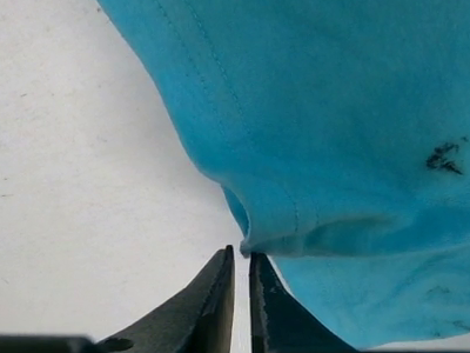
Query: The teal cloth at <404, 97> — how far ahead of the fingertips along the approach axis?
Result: 2.3 cm.
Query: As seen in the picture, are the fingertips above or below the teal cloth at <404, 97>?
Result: Below.
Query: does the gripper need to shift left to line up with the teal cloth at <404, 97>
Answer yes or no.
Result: No.
